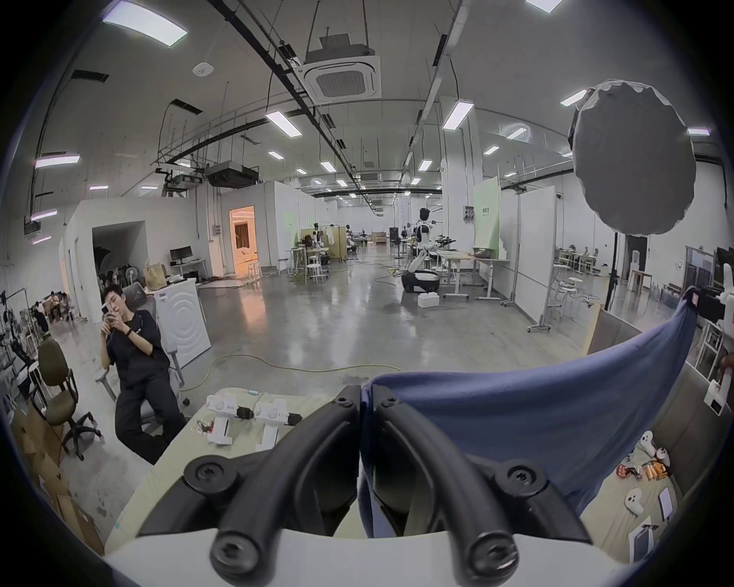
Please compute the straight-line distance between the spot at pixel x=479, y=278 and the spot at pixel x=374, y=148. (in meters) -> 5.50 meters
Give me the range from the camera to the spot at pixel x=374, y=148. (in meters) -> 6.36 meters
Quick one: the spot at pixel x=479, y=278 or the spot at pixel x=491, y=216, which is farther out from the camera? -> The spot at pixel x=479, y=278
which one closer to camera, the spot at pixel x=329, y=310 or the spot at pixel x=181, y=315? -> The spot at pixel x=181, y=315
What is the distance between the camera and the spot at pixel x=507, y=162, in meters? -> 5.30 meters
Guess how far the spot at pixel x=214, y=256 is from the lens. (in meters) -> 5.71 meters
